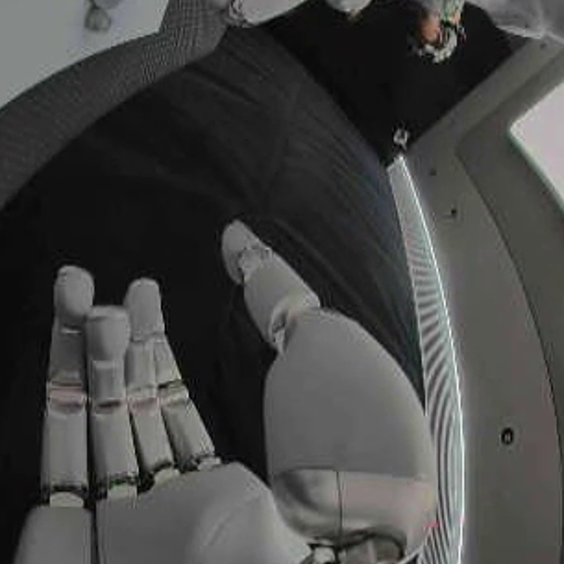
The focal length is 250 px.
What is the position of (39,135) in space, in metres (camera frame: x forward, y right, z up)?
(0.161, -0.239, 0.137)

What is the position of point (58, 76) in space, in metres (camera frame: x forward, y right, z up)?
(0.146, -0.199, 0.174)

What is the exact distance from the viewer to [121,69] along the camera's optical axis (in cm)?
25.5

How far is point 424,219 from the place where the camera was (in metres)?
2.457

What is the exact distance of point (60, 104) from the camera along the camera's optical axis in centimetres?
17.1

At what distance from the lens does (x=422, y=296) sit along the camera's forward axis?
2082 millimetres

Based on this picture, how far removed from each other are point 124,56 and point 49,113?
135mm

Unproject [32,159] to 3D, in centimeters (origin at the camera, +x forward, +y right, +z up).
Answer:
(16.5, -25.4, 12.0)

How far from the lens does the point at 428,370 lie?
1739mm

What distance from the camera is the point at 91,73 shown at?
19.6 cm

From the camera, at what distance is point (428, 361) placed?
1.775m

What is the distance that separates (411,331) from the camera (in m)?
1.862

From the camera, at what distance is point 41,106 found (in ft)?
0.470
